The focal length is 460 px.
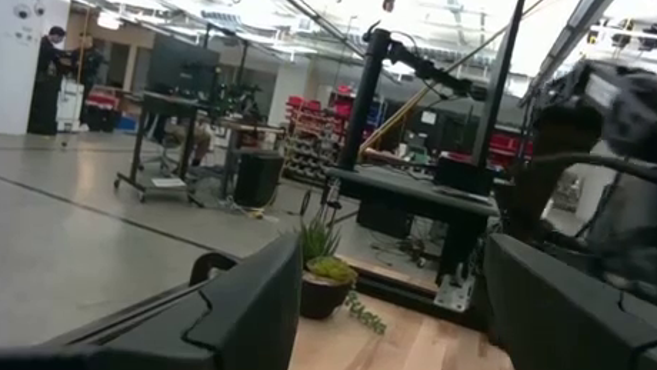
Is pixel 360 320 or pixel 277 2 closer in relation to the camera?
pixel 360 320

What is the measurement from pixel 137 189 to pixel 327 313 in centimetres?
319.4

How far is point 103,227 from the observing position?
8.932 feet

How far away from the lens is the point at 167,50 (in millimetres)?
3944

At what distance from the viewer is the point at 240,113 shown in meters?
4.385

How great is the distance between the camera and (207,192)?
387.6 cm

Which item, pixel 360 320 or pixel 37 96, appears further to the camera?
pixel 37 96

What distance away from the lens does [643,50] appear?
396.3 cm

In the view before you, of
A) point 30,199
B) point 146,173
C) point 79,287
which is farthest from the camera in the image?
point 146,173

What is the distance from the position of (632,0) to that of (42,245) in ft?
15.370

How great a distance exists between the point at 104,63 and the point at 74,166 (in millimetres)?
1591

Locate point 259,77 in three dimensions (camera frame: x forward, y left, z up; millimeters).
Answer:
(4950, 732, 1143)

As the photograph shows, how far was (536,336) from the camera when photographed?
0.268ft

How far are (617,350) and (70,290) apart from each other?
2261mm

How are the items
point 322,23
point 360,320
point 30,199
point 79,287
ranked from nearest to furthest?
point 360,320 → point 79,287 → point 30,199 → point 322,23

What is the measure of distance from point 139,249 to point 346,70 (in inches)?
116.73

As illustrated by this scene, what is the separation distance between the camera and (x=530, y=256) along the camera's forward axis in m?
0.089

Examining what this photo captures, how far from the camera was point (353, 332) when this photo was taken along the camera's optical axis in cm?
56.5

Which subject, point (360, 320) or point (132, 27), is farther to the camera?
point (132, 27)

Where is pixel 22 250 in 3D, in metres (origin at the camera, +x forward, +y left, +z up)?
(2.277, 1.457, -0.312)

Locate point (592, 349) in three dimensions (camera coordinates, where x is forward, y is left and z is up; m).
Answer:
(0.066, -0.039, -0.024)

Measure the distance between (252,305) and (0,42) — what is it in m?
5.133

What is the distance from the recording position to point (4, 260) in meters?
2.154
